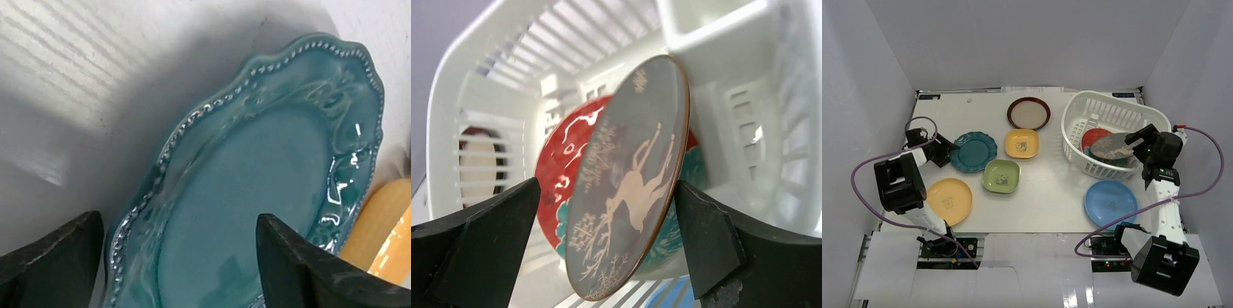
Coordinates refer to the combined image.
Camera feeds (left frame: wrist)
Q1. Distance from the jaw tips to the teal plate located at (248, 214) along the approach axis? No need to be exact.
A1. 36 mm.

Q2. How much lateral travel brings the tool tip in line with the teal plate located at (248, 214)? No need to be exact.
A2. Right by 36 mm.

